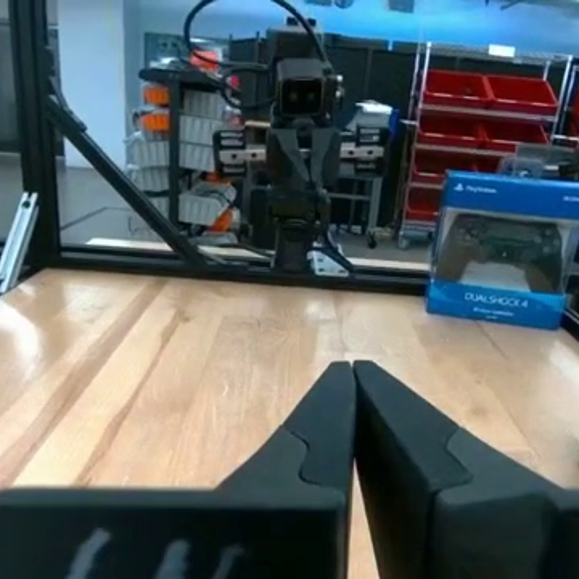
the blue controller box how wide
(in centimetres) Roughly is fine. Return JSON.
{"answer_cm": 17}

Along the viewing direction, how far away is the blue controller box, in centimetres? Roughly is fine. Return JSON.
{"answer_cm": 63}

